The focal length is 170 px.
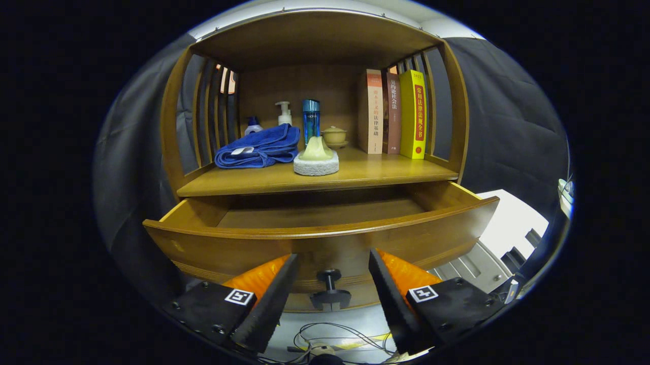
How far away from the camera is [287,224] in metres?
0.324

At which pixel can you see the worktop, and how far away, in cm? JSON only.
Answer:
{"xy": [355, 175], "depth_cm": 25.0}

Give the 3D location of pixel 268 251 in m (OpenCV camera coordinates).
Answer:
(-0.054, 0.063, 0.132)

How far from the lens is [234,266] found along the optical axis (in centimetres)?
13.9

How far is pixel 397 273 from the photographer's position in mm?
96

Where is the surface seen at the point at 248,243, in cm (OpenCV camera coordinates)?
(-7.1, 5.4, 12.7)

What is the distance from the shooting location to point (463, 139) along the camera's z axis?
21.8 cm

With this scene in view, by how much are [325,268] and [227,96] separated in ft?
1.815

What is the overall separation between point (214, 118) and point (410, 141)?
51.2cm

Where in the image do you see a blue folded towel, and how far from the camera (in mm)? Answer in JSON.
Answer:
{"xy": [258, 147], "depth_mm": 314}

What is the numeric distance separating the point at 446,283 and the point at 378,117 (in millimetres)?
412

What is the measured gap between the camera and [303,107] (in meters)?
0.439

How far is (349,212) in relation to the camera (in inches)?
14.34

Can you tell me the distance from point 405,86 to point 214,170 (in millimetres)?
525

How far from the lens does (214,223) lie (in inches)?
11.71

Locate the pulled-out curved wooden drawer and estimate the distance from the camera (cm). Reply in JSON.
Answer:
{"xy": [325, 239], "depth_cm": 13.1}

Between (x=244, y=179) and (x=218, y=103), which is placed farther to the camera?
(x=218, y=103)

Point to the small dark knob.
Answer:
(330,289)

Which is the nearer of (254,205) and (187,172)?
(187,172)

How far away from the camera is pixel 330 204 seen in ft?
1.311

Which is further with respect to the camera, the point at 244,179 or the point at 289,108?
the point at 289,108
